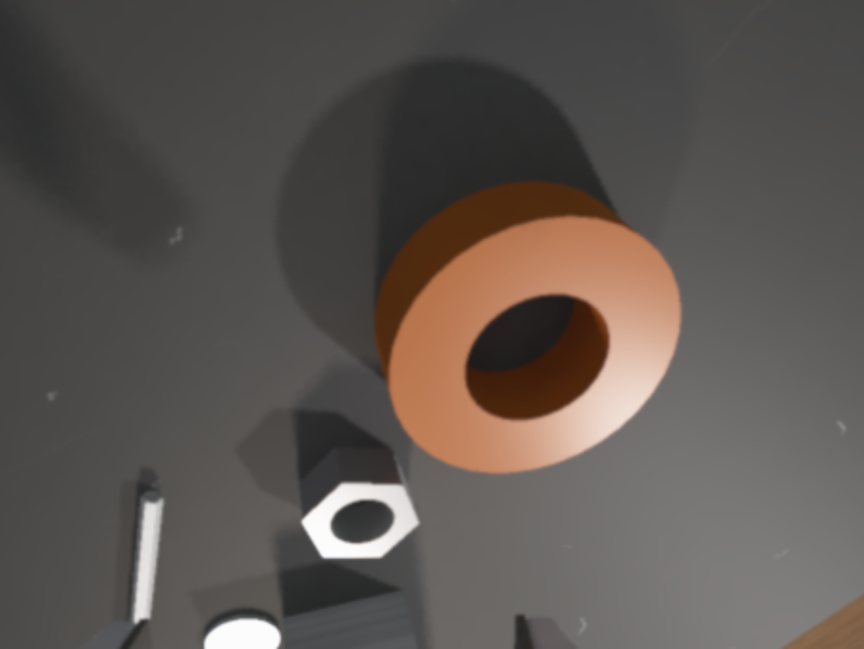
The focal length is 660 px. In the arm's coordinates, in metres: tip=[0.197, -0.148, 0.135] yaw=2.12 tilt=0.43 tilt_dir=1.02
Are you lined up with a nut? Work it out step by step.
Nut: at (364, 519)
Where the gripper would land: (317, 514)
Offset right in the picture ≈ 0.012 m
Offset up in the picture ≈ -0.013 m
Picture right, in the arm's axes = (cos(yaw), sin(yaw)) = (cos(2.12), sin(2.12)) = (-0.522, 0.853)
Picture up, in the arm's axes = (-sin(yaw), cos(yaw)) = (-0.853, -0.522)
Move = offset right · picture right + offset up · picture up = 0.012 · (-0.522, 0.853) + (-0.013) · (-0.853, -0.522) = (0.005, 0.017) m
New position = tip + move = (0.197, -0.148) + (0.005, 0.017) = (0.202, -0.131) m
Distance to move = √(0.005² + 0.017²) = 0.018 m
Lined up (within 0.02 m)? 0.018 < 0.02, so yes
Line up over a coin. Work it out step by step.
Coin: at (241, 638)
Where the gripper would land: (317, 514)
Offset right in the picture ≈ -0.028 m
Offset up in the picture ≈ -0.061 m
Picture right, in the arm's axes = (cos(yaw), sin(yaw)) = (cos(2.12), sin(2.12)) = (-0.522, 0.853)
Picture up, in the arm's axes = (-sin(yaw), cos(yaw)) = (-0.853, -0.522)
Move = offset right · picture right + offset up · picture up = -0.028 · (-0.522, 0.853) + (-0.061) · (-0.853, -0.522) = (0.067, 0.008) m
New position = tip + move = (0.197, -0.148) + (0.067, 0.008) = (0.264, -0.140) m
Distance to move = √(0.067² + 0.008²) = 0.067 m
Lined up before moving (within 0.02 m)? 0.067 ≥ 0.02, so no
